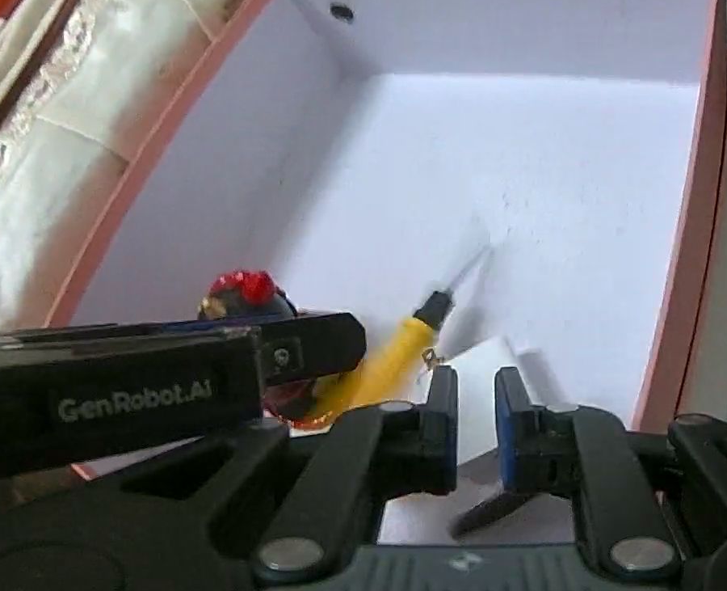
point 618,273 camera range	0.302 metres.
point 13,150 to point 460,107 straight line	0.324 metres.
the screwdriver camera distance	0.319 metres.
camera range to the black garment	No black garment in this image.
